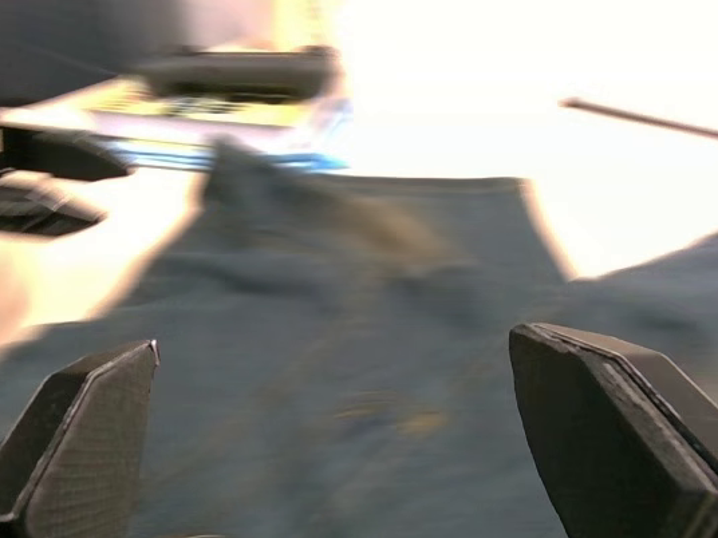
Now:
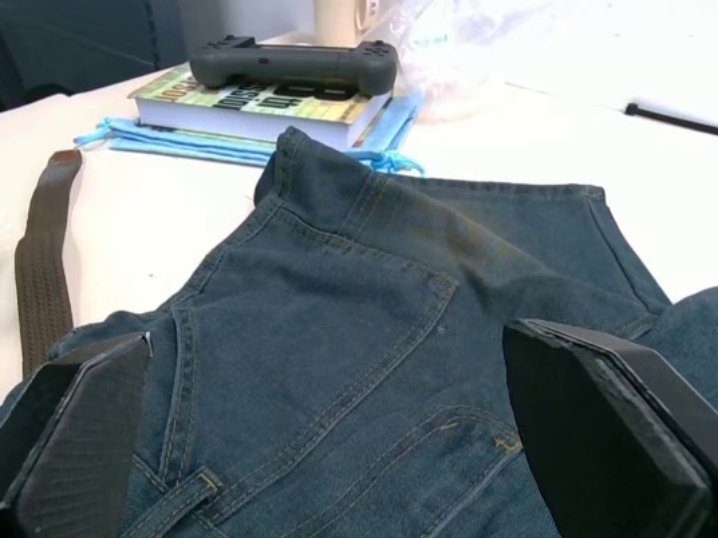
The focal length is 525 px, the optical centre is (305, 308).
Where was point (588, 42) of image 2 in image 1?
[521, 39]
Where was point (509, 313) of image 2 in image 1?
[430, 303]
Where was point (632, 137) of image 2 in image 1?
[567, 130]
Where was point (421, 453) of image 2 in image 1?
[334, 436]
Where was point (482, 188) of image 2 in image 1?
[410, 183]
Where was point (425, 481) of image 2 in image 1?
[335, 461]
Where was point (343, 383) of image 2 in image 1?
[267, 375]
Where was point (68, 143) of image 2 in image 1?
hidden
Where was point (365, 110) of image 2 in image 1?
[306, 113]
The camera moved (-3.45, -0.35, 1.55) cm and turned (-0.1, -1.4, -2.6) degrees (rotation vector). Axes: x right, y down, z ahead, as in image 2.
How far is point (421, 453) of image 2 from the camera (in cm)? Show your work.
In image 1: (334, 436)
Lens distortion: small
Without the rotation = (334, 436) rotated by (0.1, 1.4, 2.6) degrees = (341, 437)
Disparity in x = 341 − 421 = -80 px
Pixels from centre = 341 − 305 = 36 px
Depth = (focal length × move right − pixels from centre × move ahead) ÷ disparity = (525 × (-3.45) − 36 × 1.55) ÷ (-80) = (-1811.25 − 55.8) ÷ (-80) = -1867.05 ÷ (-80) = 23.3 cm
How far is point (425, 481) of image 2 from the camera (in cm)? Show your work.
In image 1: (335, 461)
Lens distortion: small
Without the rotation = (335, 461) rotated by (0.1, 1.4, 2.6) degrees = (341, 462)
Disparity in x = 341 − 425 = -84 px
Pixels from centre = 341 − 305 = 36 px
Depth = (focal length × move right − pixels from centre × move ahead) ÷ disparity = (525 × (-3.45) − 36 × 1.55) ÷ (-84) = (-1811.25 − 55.8) ÷ (-84) = -1867.05 ÷ (-84) = 22.2 cm
